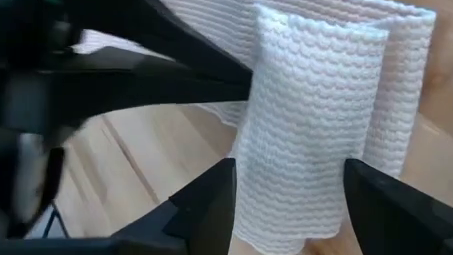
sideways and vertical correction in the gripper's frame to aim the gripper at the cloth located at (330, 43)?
right 1.1 cm, up 4.1 cm
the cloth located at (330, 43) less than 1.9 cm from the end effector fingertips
no
